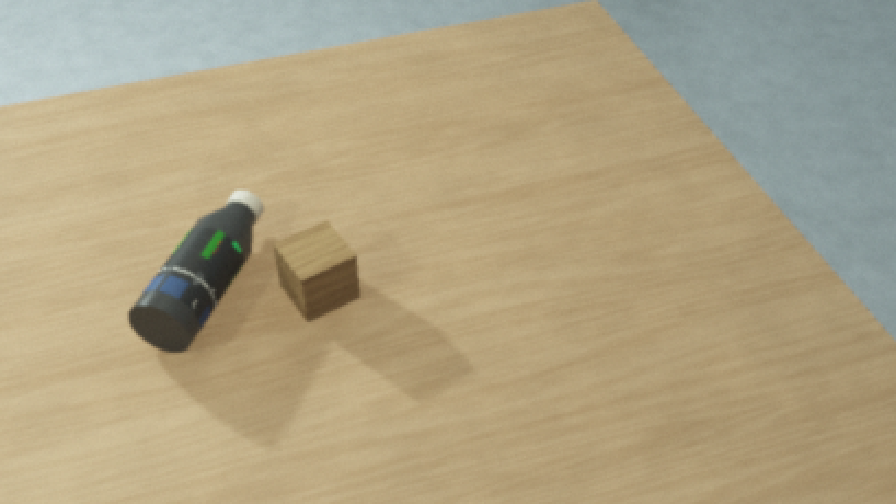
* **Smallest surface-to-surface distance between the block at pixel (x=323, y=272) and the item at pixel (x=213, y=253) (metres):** 0.028m
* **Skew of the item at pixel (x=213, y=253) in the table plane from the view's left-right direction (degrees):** 72 degrees
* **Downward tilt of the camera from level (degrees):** 45 degrees
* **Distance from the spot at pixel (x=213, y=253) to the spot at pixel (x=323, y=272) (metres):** 0.089m
